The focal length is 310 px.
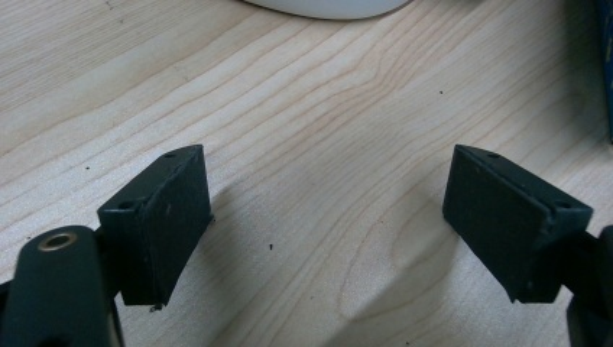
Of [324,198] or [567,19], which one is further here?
[567,19]

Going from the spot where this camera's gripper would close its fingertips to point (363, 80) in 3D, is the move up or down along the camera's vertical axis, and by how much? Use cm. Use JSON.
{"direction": "up", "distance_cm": 3.9}

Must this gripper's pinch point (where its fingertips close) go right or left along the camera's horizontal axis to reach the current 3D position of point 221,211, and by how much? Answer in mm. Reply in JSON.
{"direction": "left", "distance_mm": 37}

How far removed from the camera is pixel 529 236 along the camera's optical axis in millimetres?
64

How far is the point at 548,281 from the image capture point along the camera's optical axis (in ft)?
0.21

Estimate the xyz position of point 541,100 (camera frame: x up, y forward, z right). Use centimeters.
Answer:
(2.9, 12.1, 9.2)

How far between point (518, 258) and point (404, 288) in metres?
0.03

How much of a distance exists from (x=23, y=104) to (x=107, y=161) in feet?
0.15

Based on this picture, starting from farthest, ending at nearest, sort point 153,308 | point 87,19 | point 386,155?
1. point 87,19
2. point 386,155
3. point 153,308

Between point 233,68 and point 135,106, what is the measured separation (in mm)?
40

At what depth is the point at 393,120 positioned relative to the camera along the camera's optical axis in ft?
0.38

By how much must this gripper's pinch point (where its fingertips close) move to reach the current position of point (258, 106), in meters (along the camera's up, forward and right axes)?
(0.028, 0.008, -0.028)

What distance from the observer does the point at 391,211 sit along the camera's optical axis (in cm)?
10.2

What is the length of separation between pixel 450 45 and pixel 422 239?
86mm

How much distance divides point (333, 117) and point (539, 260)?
76mm

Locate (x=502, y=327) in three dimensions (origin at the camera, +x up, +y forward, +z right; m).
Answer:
(-0.043, 0.088, 0.055)

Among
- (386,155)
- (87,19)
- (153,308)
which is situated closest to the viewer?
(153,308)

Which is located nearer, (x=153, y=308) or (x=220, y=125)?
(x=153, y=308)

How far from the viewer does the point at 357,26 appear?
0.14 meters

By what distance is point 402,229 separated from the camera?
0.327ft

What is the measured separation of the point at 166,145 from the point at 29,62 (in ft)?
0.24

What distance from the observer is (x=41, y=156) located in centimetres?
10.9

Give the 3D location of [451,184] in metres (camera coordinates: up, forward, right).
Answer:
(-0.003, 0.090, 0.042)

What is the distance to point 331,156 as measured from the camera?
110 millimetres

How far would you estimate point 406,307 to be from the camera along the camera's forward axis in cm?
9.0

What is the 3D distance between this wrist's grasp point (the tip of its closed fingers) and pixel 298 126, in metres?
0.02
